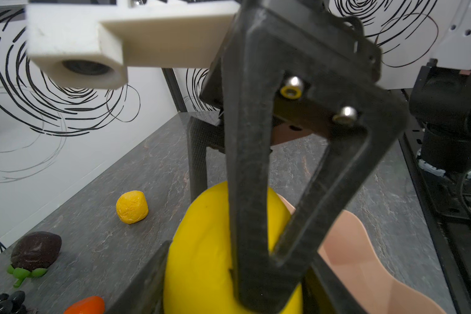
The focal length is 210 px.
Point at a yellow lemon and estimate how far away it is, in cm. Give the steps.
Position in the image: (130, 206)
Edge pixels: (126, 192), (136, 221)
Apparent size = sqrt((136 - 126)^2 + (221 - 192)^2) = 31 px
Actual size ≈ 5.4 cm
Depth = focal length * actual size / apparent size = 210 * 5.4 / 31 = 36.6 cm
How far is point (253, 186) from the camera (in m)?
0.062
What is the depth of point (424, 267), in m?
0.228
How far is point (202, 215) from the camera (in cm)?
8.1
